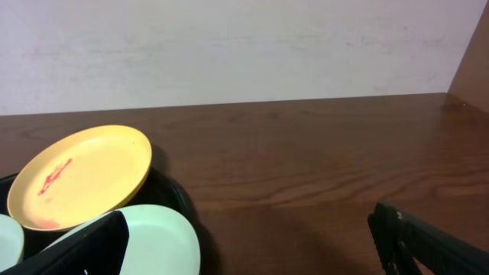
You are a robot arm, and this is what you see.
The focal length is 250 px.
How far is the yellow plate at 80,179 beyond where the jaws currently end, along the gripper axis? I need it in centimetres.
22.2 centimetres along the approach axis.
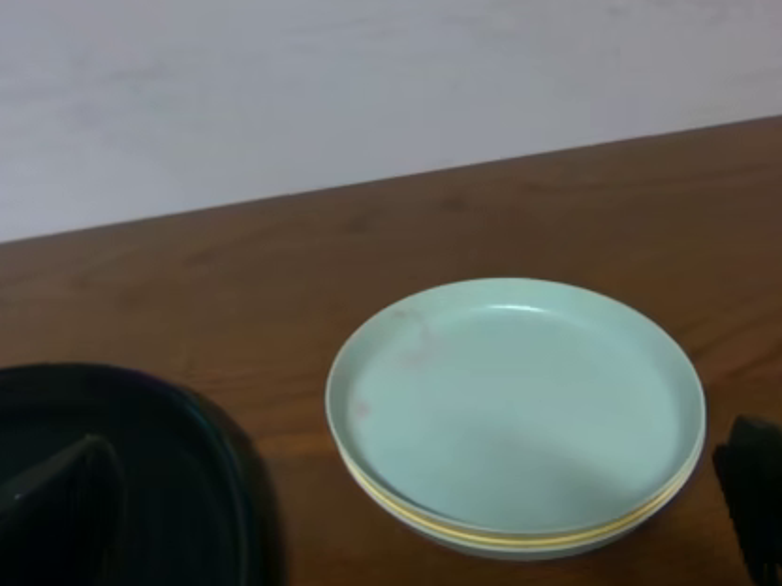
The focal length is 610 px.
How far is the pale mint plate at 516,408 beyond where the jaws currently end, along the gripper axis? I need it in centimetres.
19.3 centimetres along the approach axis.
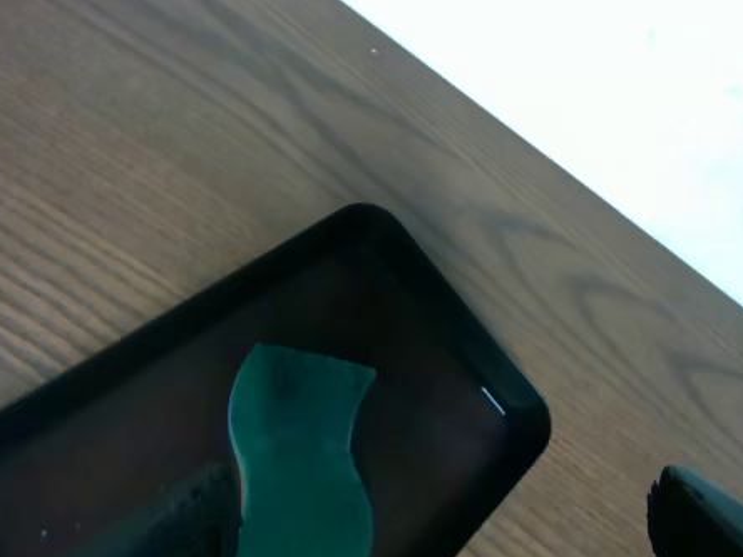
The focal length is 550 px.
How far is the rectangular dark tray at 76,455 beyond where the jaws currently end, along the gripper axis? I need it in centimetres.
12.6 centimetres along the approach axis.
